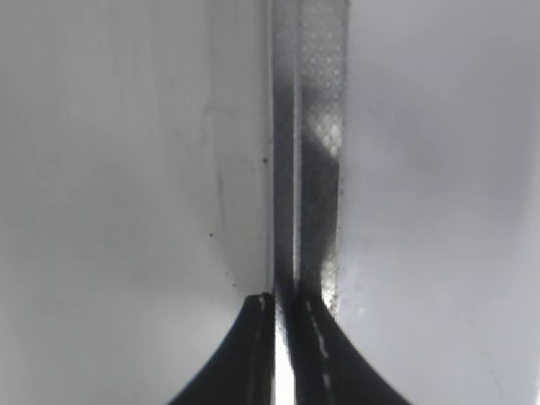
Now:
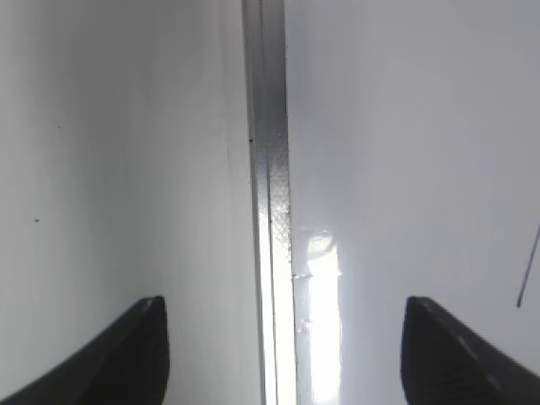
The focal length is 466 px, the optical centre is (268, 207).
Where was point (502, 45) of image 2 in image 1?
out of view
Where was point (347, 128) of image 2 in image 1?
[466, 130]
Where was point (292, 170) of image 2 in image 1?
[346, 209]
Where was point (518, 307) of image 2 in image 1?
out of view
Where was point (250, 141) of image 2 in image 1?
[265, 151]
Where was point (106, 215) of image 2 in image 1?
out of view
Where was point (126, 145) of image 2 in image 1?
[8, 158]
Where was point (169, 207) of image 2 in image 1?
[107, 273]
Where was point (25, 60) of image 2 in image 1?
out of view
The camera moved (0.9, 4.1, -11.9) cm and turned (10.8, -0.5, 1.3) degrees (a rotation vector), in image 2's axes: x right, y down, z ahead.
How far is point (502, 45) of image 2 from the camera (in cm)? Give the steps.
Same point in image 1: out of view, so can't triangulate
Estimated depth ~ 23.0 cm
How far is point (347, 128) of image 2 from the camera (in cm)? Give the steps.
Same point in image 1: (466, 130)
Lens distortion: small
Without the rotation = (466, 130) rotated by (-10.8, 0.5, -1.3) degrees = (467, 214)
Disparity in x = 467 - 347 = 120 px
Pixels from centre = 467 - 268 = 199 px
Depth = (focal length * move right - pixels from centre * move ahead) / disparity = (466 * 0.9 - 199 * (-11.9)) / 120 = (419.4 - (-2368.1)) / 120 = 2787.5 / 120 = 23.2 cm
